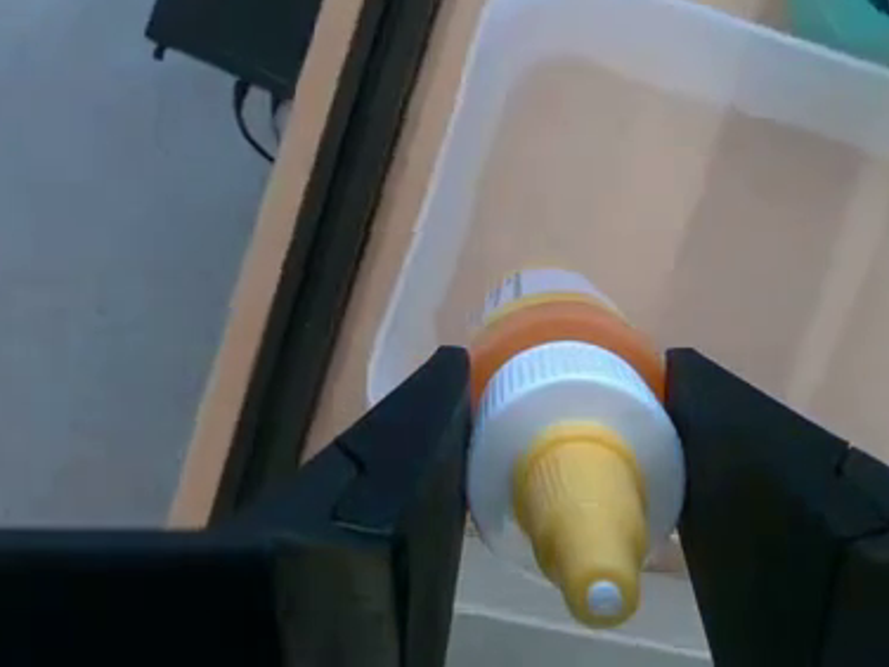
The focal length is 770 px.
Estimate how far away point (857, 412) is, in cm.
25.1
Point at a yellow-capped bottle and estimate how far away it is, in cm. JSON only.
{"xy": [556, 419], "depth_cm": 9.0}
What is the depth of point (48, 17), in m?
1.110
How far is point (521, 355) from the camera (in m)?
0.099
